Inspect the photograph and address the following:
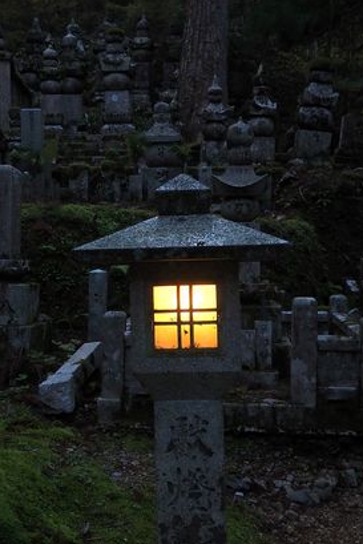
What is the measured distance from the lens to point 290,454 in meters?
6.81

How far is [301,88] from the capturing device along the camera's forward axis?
22.2 m

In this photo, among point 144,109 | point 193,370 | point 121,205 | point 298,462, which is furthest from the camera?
point 144,109

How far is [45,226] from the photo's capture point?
36.0ft

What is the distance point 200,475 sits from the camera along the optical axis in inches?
133

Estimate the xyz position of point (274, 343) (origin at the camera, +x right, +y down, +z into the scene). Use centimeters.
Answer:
(108, 83, 829)

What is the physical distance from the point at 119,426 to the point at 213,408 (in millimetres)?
3792

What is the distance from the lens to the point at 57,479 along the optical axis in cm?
528

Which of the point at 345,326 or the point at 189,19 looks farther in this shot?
the point at 189,19

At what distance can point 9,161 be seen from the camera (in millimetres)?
14012

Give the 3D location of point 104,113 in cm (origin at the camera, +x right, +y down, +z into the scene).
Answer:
(-201, -413, 1818)

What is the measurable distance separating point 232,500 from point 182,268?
10.5 ft

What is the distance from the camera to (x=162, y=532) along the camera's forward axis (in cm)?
339

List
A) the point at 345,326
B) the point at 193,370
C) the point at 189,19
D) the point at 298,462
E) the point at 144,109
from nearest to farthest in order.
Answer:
the point at 193,370, the point at 298,462, the point at 345,326, the point at 189,19, the point at 144,109

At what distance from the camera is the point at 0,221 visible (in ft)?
26.1

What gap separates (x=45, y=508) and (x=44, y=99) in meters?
15.9

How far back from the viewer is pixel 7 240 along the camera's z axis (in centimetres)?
799

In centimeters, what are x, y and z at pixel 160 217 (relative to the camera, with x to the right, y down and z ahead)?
(-11, -27, 350)

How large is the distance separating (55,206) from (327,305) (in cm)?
476

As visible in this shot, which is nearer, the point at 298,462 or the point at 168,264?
the point at 168,264

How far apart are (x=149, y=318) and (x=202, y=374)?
1.18 feet

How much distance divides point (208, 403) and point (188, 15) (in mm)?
15623

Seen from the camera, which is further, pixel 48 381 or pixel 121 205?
pixel 121 205
